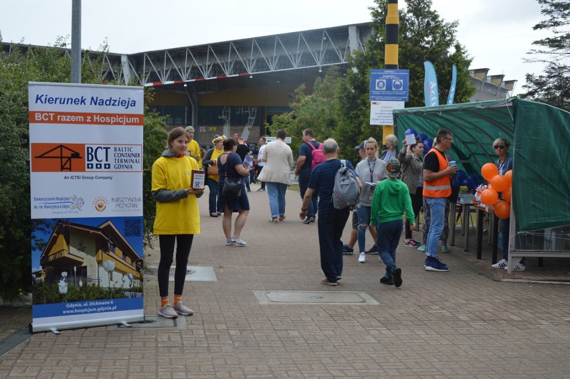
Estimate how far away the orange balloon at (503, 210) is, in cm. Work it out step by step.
Edge pixels: (501, 199), (501, 219)
Real size ≈ 26.9 cm
Size in the image = 219 - 199 = 20 px
Focal length ≈ 710 px
Distance = focal length * real size / size in the image = 710 * 26.9 / 20 = 955.0 cm
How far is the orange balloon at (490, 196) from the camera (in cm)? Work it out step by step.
Edge pixels: (480, 196), (498, 196)
Real size ≈ 25.1 cm
Size in the image = 498 - 480 = 18 px
Distance = focal length * real size / size in the image = 710 * 25.1 / 18 = 990.1 cm
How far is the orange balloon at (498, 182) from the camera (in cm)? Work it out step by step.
Edge pixels: (490, 183), (509, 183)
Real size ≈ 26.7 cm
Size in the image = 509 - 490 = 19 px
Distance = focal length * real size / size in the image = 710 * 26.7 / 19 = 997.7 cm
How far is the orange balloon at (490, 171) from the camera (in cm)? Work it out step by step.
Edge pixels: (482, 176), (495, 165)
Real size ≈ 26.1 cm
Size in the image = sqrt((495 - 482)^2 + (176 - 165)^2) = 17 px
Distance = focal length * real size / size in the image = 710 * 26.1 / 17 = 1090.1 cm
